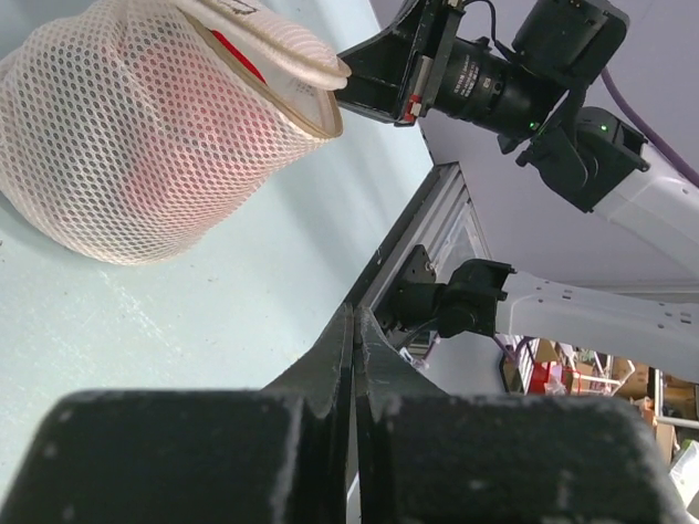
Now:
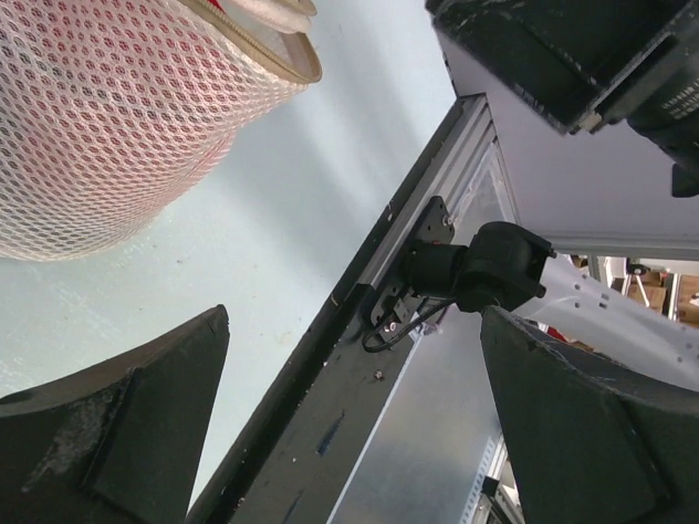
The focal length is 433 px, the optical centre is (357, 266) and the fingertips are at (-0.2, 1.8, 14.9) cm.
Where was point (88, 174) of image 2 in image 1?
[176, 195]
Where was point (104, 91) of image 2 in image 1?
[196, 141]
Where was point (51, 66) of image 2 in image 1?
[164, 124]
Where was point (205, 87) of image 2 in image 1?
[262, 141]
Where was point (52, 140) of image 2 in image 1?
[157, 172]
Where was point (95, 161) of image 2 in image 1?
[183, 187]
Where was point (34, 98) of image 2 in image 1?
[152, 144]
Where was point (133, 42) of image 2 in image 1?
[219, 111]
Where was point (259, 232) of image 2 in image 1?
[272, 264]
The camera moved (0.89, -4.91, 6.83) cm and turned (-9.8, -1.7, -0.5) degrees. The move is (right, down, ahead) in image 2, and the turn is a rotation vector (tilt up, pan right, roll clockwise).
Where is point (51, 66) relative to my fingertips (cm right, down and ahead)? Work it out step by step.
In image 1: (164, 124)
Lens distortion: small
Without the rotation = (164, 124) rotated by (9.8, 1.7, 0.5) degrees = (167, 37)
Parallax in x = 167 - 51 = 116 px
Pixels from centre = 167 - 357 = -190 px
Depth = (focal length * move right - pixels from centre * move ahead) / parallax = (433 * 0.89 - (-190) * 6.83) / 116 = (385.37 - (-1297.7)) / 116 = 1683.07 / 116 = 14.5 cm
Right of the camera: about -10.4 cm
Down from the camera: about -6.8 cm
Offset = (right, down, depth) - fingertips = (-10.4, -6.8, 14.5) - (-0.2, 1.8, 14.9) = (-10.2, -8.6, -0.4) cm
Would closing now pinch that exact spot? no
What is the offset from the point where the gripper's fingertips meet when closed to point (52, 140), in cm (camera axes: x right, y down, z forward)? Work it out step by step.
In image 1: (157, 172)
Lens distortion: small
Without the rotation = (157, 172) rotated by (9.8, 1.7, 0.5) degrees = (163, 91)
Parallax in x = 163 - 52 = 111 px
Pixels from centre = 163 - 357 = -194 px
Depth = (focal length * move right - pixels from centre * move ahead) / parallax = (433 * 0.89 - (-194) * 6.83) / 111 = (385.37 - (-1325.02)) / 111 = 1710.39 / 111 = 15.4 cm
Right of the camera: about -11.0 cm
Down from the camera: about -4.6 cm
Offset = (right, down, depth) - fingertips = (-11.0, -4.6, 15.4) - (-0.2, 1.8, 14.9) = (-10.8, -6.4, 0.5) cm
Would closing now pinch that exact spot? no
